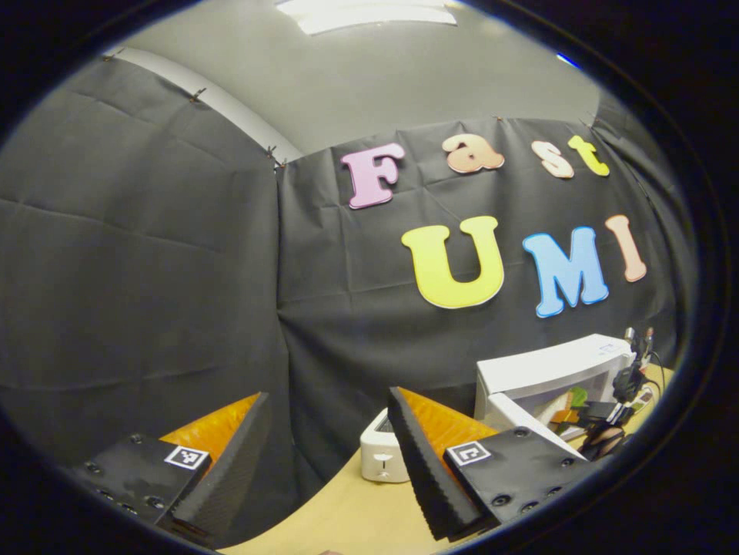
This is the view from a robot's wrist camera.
Distance of the toaster at [382, 454] from the lens? [centimetres] No need to be exact. Number only. 39
Compute the depth of the point at [184, 367] in camera coordinates. [centimetres] No need to be exact. Number only. 45
How far off is the point at [439, 210] from whoever took this picture? [centimetres] No need to be exact. Number only. 89
How far is the point at [269, 330] from me, looking through this camera? [centimetres] No need to be exact. Number only. 80
Is the point at [385, 149] further back in the scene than the point at [125, 315]? Return a boolean. True
Need depth of the point at [367, 463] from the camera. [centimetres] No need to be exact. Number only. 39
Distance of the point at [178, 181] from the lens? [centimetres] No need to be exact. Number only. 54
Using depth, how far is the point at [439, 210] from the point at [178, 181]? [centimetres] No need to be exact. Number only. 92
